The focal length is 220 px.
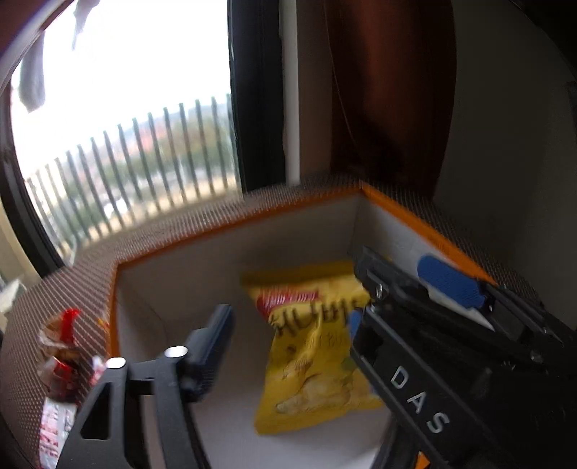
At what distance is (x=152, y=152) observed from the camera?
467mm

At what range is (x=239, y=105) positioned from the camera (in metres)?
0.46

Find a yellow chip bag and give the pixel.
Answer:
(310, 346)

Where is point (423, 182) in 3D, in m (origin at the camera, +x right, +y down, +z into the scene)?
(0.334, -0.173, 0.478)

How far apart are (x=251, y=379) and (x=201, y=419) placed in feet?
0.23

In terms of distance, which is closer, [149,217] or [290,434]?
[290,434]

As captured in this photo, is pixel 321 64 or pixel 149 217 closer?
pixel 321 64

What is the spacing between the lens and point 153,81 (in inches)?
13.65

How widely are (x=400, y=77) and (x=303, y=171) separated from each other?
33.3 centimetres

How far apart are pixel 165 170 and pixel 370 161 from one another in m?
0.54

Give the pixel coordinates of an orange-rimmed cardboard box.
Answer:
(240, 249)

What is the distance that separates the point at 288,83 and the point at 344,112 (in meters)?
0.15

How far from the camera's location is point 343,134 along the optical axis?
500 mm

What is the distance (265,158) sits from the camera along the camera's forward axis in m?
0.57

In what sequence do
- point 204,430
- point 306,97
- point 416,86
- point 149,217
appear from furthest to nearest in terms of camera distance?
1. point 149,217
2. point 306,97
3. point 416,86
4. point 204,430

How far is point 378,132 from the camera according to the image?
42.7cm

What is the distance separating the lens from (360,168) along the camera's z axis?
0.55 metres

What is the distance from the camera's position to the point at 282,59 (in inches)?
15.19

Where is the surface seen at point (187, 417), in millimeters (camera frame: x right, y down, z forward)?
(-29, 46, 45)
